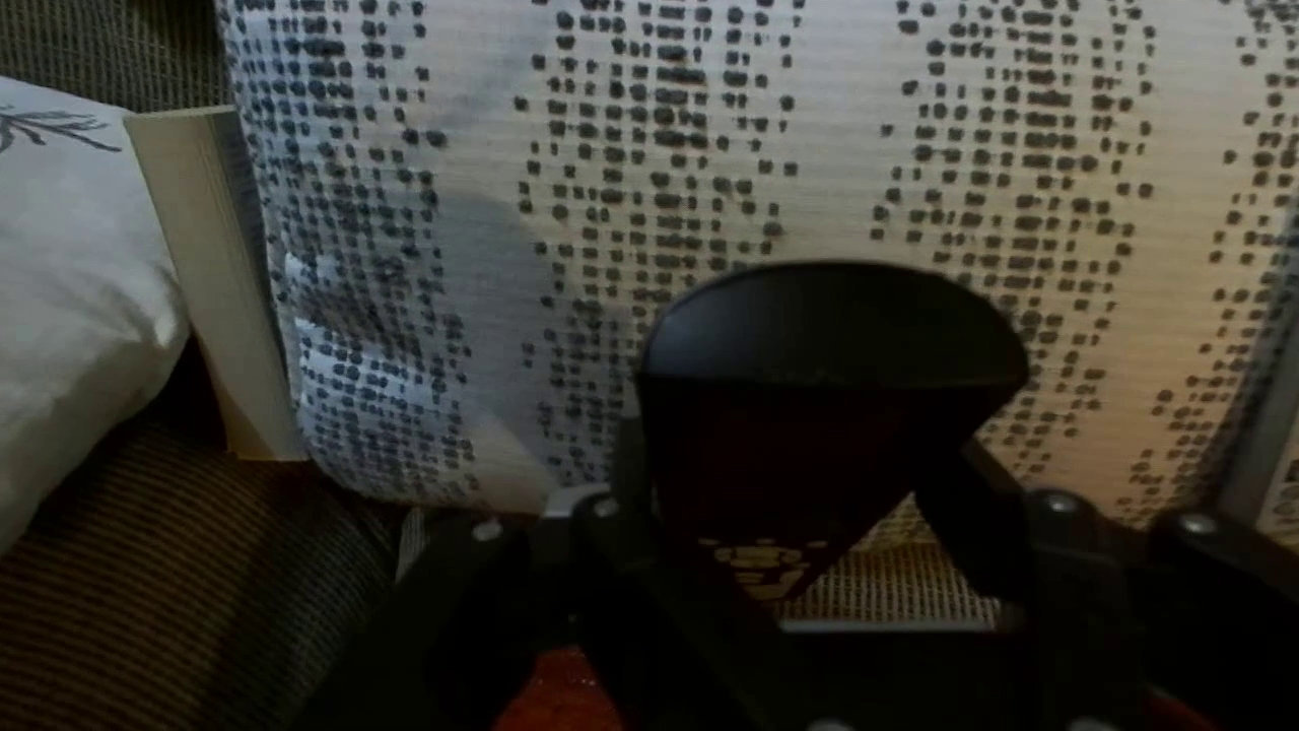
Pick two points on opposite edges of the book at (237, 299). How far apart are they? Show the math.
Physical size: about 16.8 cm
Opposite edges: (178, 111), (289, 460)
Apparent size = sqrt((289 - 178)^2 + (460 - 111)^2) = 366 px
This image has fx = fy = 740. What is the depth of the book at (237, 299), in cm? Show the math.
Distance from the camera = focal length * physical size / apparent size = 740 * 16.8 / 366 = 34.0 cm
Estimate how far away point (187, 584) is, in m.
0.344
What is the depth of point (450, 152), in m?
0.250
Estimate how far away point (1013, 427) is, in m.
0.286
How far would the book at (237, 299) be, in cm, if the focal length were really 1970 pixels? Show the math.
Distance from the camera = focal length * physical size / apparent size = 1970 * 16.8 / 366 = 90.4 cm
